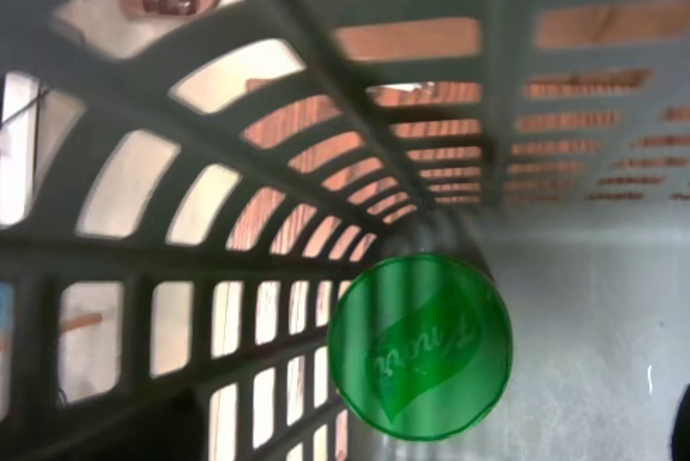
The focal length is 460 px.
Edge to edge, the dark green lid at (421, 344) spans 65 mm.
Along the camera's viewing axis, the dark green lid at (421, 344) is 161 mm out.
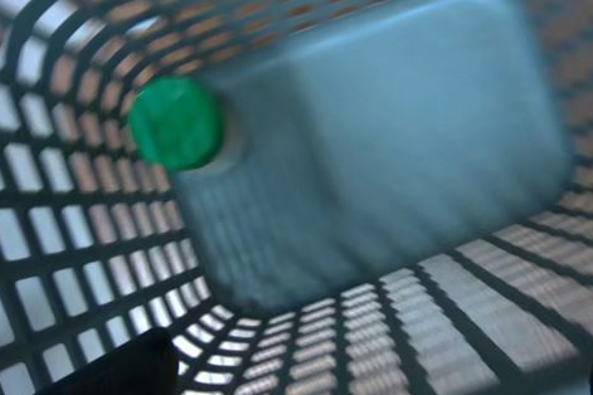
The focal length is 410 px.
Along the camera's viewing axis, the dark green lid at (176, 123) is 294 mm out.
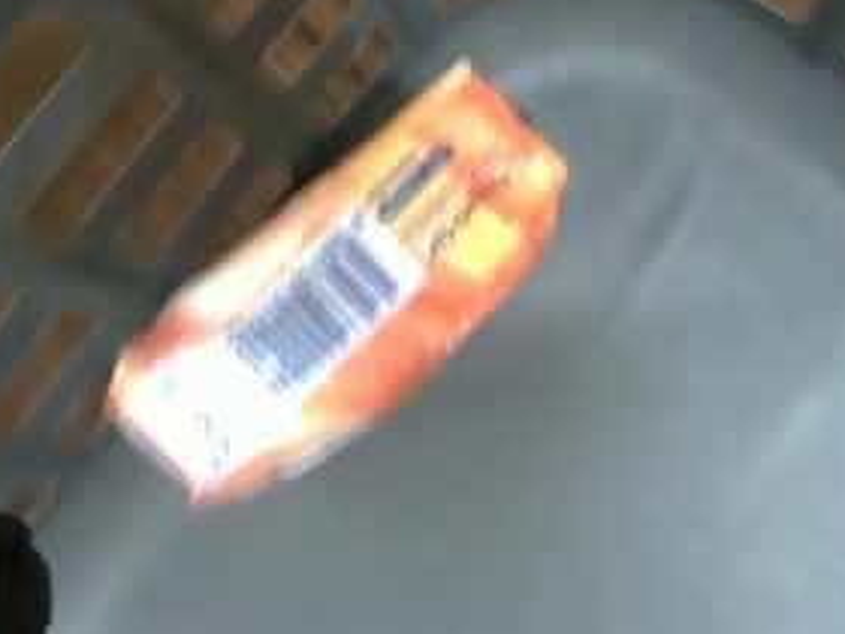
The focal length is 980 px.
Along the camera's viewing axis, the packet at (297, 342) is 149 mm out.
